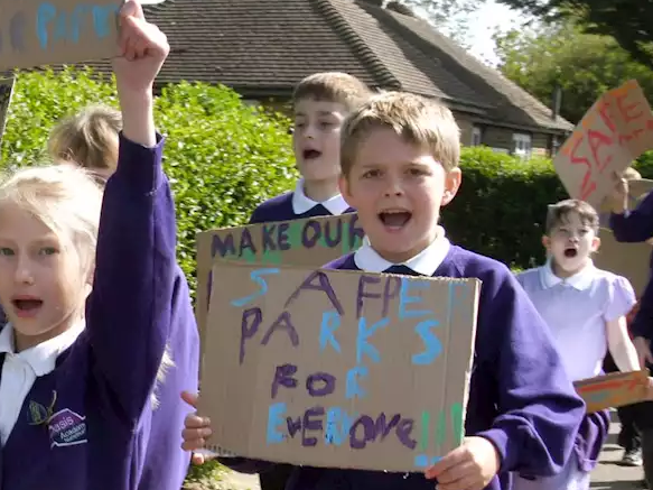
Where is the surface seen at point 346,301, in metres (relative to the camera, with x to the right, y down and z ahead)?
(0.04, 0.11, 2.89)

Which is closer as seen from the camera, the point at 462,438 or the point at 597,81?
the point at 462,438

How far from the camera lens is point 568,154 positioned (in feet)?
27.3

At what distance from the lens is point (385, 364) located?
2.86m

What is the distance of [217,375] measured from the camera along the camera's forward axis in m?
2.94

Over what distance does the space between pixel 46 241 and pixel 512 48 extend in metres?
69.8

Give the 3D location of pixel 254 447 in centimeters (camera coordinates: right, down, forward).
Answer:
(-14, 41, 286)

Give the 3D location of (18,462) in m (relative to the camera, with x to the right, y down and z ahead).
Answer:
(-0.56, 0.40, 2.62)

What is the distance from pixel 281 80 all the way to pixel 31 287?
30.2m

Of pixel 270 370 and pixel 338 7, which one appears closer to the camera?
pixel 270 370

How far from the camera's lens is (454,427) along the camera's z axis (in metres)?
2.83

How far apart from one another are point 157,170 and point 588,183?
20.2 feet

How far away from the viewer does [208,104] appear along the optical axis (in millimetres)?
8869

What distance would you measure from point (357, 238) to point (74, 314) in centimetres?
173

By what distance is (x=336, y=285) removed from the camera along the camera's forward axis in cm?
289

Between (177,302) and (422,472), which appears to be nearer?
(422,472)

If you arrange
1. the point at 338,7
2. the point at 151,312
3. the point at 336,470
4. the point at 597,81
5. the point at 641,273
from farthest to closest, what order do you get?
the point at 597,81
the point at 338,7
the point at 641,273
the point at 336,470
the point at 151,312

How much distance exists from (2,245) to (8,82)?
197 cm

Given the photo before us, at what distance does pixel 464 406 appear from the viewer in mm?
2814

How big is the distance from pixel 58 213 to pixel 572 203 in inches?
160

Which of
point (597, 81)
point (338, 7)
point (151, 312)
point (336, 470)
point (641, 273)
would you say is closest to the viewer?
point (151, 312)

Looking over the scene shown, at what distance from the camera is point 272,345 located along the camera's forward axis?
2.90m

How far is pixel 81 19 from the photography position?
8.40ft
